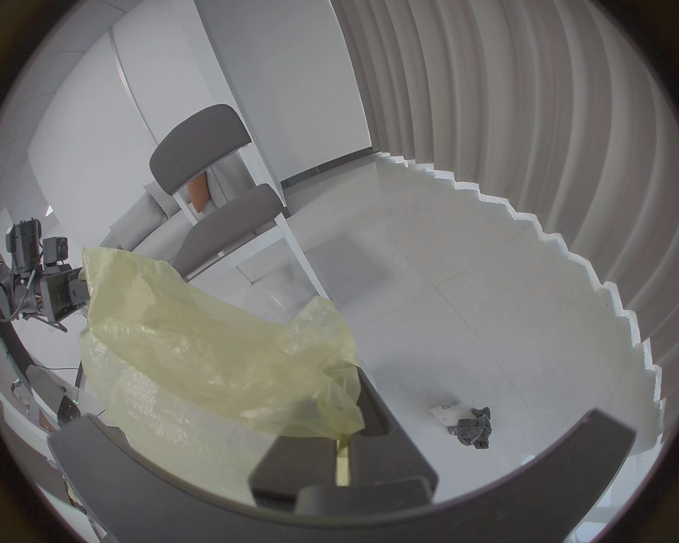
For the spot at pixel <377, 122> versus the spot at pixel <412, 125>, the deeper object is the spot at pixel <377, 122>.
The spot at pixel <434, 188> and the spot at pixel <360, 184> are 1.9 feet apart.
The direct distance between the spot at pixel <413, 141> and the spot at pixel <293, 198> works out to 3.8 feet.
From the viewpoint of this photo, the spot at pixel <413, 141> is 4.2 feet away.
The spot at pixel <293, 198> appears at a camera distance of 5.2 feet.
Between the spot at pixel <360, 184> and the spot at pixel <434, 188>, the nearer to the camera turns out to be the spot at pixel <434, 188>.
The camera depth at the spot at pixel <364, 272> is 2.6 feet.
